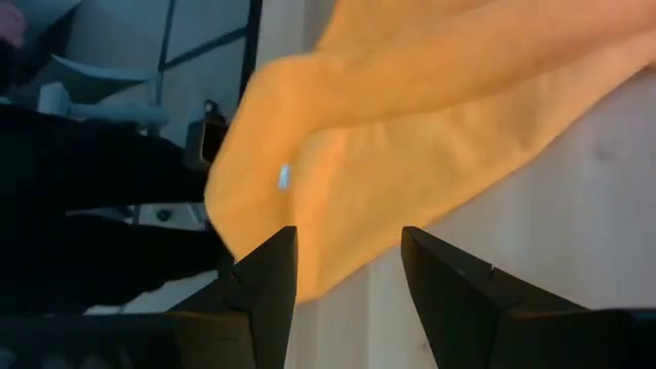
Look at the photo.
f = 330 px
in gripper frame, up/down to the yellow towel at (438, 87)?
up by 4 cm
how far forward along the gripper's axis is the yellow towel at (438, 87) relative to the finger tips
16 cm
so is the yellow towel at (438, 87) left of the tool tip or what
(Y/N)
N
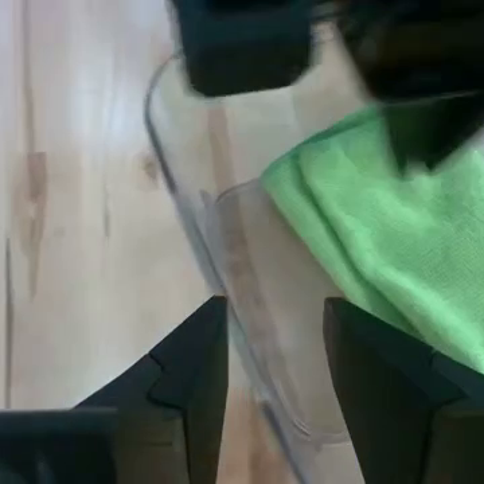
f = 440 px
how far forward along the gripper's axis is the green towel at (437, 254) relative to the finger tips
11 cm
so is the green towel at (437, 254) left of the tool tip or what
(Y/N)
N
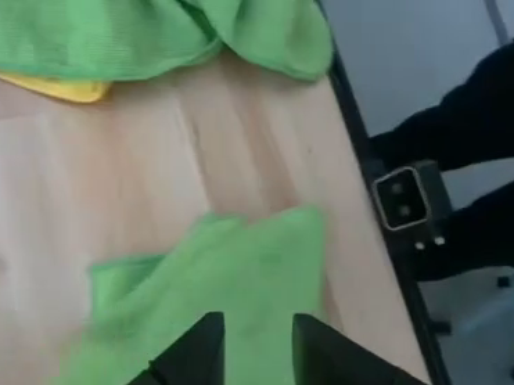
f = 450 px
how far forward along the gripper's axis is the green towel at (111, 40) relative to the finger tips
23 cm
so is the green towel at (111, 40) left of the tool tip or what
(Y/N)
Y
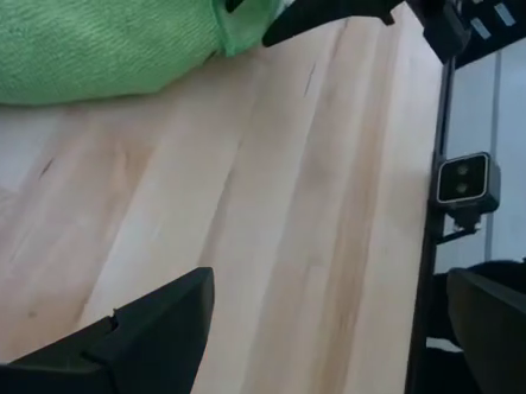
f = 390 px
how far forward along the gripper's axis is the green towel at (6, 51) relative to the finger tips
6 cm
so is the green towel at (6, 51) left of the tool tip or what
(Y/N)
Y
